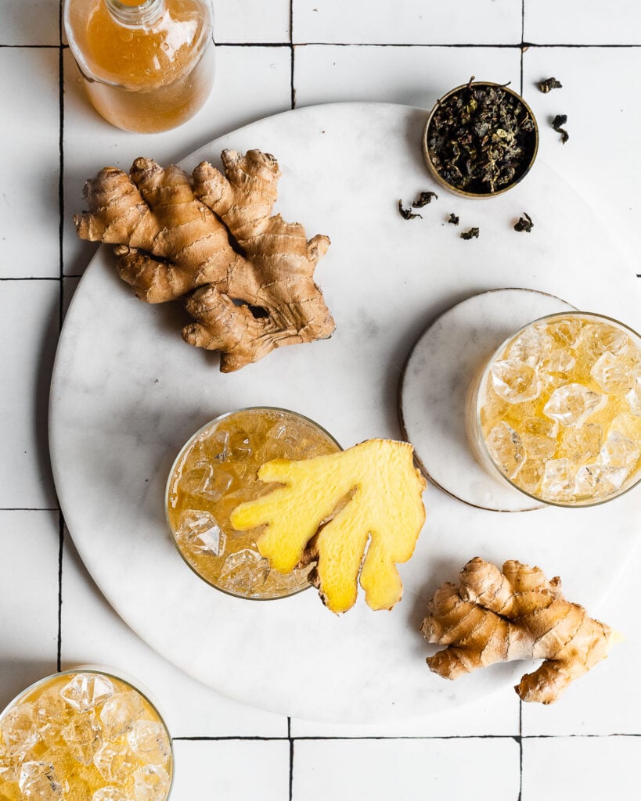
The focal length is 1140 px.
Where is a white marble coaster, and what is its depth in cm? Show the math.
Pixel: (451, 386)
Edges: (446, 491), (481, 292)
Apparent size = √((481 - 446)² + (491 - 292)²) = 202 px
True size ≈ 8.9 cm
Depth = focal length · true size / apparent size = 1140 · 8.9 / 202 = 50.2 cm
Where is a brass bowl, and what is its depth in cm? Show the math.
Pixel: (464, 191)
Edges: (435, 179), (526, 102)
Apparent size = √((526 - 435)² + (179 - 102)²) = 119 px
True size ≈ 5.2 cm
Depth = focal length · true size / apparent size = 1140 · 5.2 / 119 = 49.8 cm
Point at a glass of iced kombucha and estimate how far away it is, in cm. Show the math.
Pixel: (232, 486)
Edges: (215, 587), (257, 407)
Apparent size = √((257 - 215)² + (587 - 407)²) = 185 px
True size ≈ 7.7 cm
Depth = focal length · true size / apparent size = 1140 · 7.7 / 185 = 47.4 cm
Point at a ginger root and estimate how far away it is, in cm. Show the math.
Pixel: (213, 251)
Edges: (98, 174), (331, 332)
Apparent size = √((331 - 98)² + (332 - 174)²) = 282 px
True size ≈ 11.9 cm
Depth = focal length · true size / apparent size = 1140 · 11.9 / 282 = 48.1 cm
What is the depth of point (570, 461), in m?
0.469
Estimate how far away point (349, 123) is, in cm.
50.3
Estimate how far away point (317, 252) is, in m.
0.486
